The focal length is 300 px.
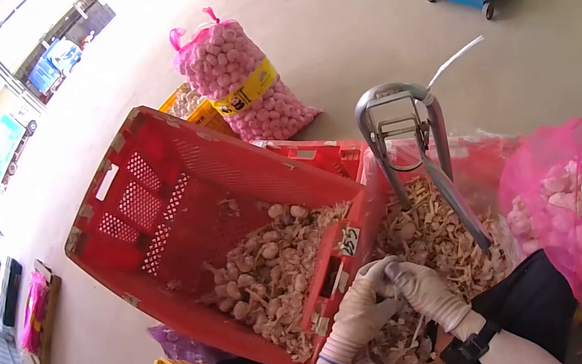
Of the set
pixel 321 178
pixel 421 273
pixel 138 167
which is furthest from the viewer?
pixel 138 167

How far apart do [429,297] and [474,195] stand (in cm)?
44.8

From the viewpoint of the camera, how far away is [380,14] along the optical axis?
5.647 ft

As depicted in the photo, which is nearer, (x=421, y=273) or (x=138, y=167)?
(x=421, y=273)

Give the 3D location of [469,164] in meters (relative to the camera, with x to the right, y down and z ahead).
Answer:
(0.429, -0.036, 0.635)

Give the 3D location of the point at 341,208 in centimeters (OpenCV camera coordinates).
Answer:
(12.5, 6.6, 73.8)

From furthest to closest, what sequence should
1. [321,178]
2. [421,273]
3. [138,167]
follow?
[138,167]
[321,178]
[421,273]

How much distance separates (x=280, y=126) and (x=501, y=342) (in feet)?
3.792

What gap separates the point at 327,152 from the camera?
88.8cm

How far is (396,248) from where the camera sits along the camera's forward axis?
0.732 m

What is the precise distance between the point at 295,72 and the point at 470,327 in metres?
1.866

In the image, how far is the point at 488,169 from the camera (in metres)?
0.604

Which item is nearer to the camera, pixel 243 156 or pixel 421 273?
pixel 421 273

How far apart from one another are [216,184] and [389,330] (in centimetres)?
68.2

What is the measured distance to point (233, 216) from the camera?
0.959 metres

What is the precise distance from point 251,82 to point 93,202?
0.778 m

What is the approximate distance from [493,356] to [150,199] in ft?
3.016

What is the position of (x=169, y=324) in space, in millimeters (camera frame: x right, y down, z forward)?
(-261, 298, 541)

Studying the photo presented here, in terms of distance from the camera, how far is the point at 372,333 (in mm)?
385

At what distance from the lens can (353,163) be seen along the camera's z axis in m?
0.816

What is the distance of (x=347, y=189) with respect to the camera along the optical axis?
0.661 meters

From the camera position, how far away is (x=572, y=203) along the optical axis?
0.356 metres
